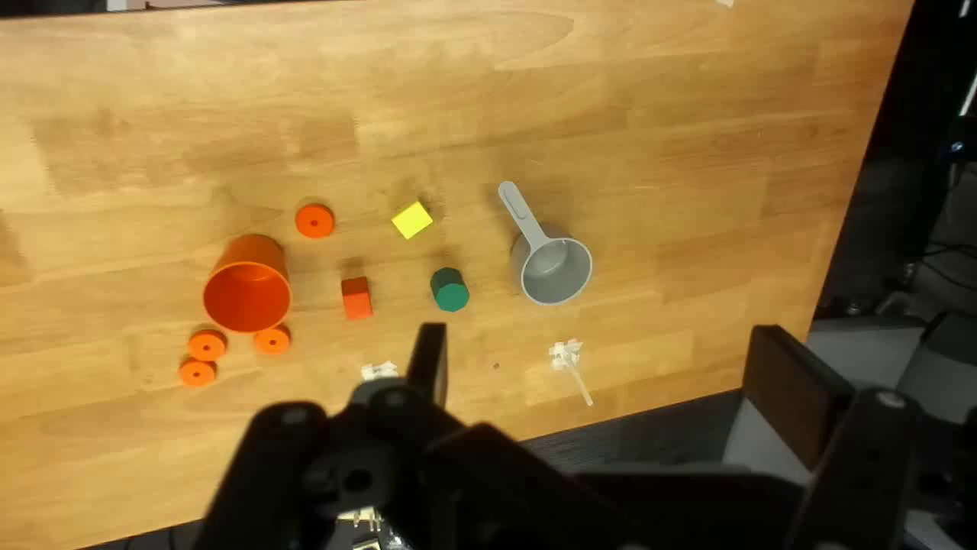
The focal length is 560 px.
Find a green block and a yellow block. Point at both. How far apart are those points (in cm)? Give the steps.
Green block: at (450, 290), depth: about 62.3 cm
Yellow block: at (412, 220), depth: about 58.2 cm
Offset across the image: about 8.3 cm
Depth offset = 62.3 - 58.2 = 4.1 cm
Distance = sqrt(offset across the image^2 + depth offset^2) = sqrt(8.3^2 + 4.1^2) = 9.3 cm
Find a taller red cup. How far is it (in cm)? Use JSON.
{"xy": [248, 293], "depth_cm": 57.2}
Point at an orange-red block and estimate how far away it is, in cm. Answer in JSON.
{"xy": [356, 298], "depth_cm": 60.0}
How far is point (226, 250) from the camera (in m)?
0.540
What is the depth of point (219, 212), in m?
0.552
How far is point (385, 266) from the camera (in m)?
0.631
